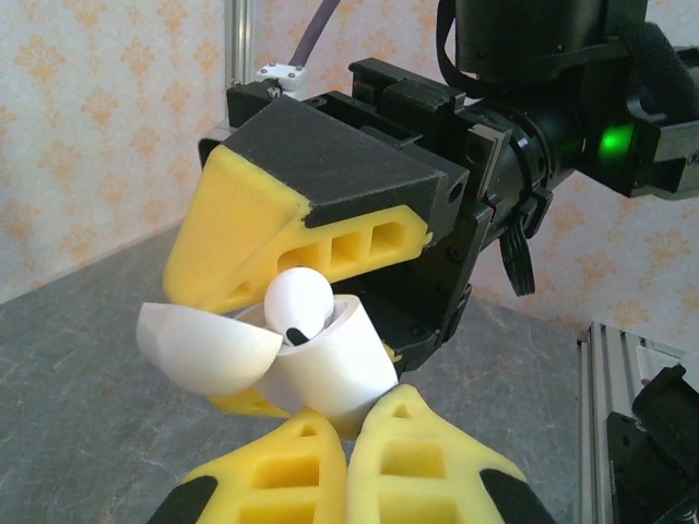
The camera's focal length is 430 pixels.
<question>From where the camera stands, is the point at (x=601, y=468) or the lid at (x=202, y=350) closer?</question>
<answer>the lid at (x=202, y=350)</answer>
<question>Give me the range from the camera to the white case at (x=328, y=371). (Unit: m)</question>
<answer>0.079 m</answer>
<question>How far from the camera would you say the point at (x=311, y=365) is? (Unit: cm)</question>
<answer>7.8 cm</answer>
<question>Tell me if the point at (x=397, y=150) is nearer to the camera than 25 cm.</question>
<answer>yes</answer>
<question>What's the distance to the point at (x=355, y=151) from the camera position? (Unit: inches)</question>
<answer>4.1 in</answer>
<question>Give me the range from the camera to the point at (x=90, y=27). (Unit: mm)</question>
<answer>556 mm</answer>
